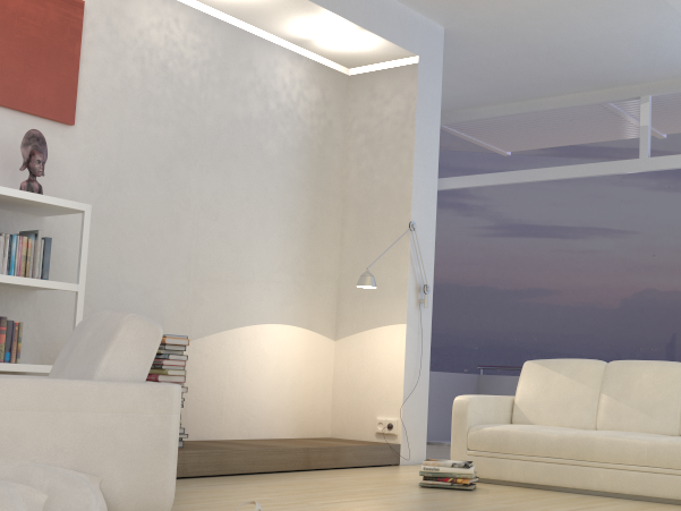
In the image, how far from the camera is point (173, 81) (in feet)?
22.9

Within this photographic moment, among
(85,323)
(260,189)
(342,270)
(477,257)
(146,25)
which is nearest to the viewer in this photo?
(85,323)

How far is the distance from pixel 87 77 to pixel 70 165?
0.59m

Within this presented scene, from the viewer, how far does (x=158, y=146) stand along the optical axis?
6.85 meters

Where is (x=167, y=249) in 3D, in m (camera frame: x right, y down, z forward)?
(-1.17, -0.04, 6.87)

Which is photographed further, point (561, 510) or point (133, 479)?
point (561, 510)

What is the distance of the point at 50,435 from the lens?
354 cm

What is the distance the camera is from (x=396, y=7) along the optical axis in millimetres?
7833

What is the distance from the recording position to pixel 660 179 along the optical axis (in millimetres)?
14472

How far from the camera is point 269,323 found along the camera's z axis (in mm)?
7620

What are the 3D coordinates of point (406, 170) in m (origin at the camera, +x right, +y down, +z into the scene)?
(0.52, -0.67, 7.98)

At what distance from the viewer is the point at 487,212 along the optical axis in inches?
566

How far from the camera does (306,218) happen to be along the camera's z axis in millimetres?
7998

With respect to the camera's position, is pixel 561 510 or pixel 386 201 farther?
pixel 386 201

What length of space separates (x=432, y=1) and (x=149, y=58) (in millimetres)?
2323

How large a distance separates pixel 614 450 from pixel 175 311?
3038 mm

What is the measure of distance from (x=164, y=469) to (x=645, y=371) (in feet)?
12.9

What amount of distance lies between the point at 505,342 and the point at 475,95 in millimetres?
4940

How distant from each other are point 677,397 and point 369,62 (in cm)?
369

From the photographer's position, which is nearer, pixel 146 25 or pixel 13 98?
pixel 13 98

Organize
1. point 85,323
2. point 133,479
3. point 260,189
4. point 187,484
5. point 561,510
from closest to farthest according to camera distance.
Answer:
point 133,479 → point 85,323 → point 561,510 → point 187,484 → point 260,189

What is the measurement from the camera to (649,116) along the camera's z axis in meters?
9.49

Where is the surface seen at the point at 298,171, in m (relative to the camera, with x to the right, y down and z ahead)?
(-0.33, -0.66, 7.95)
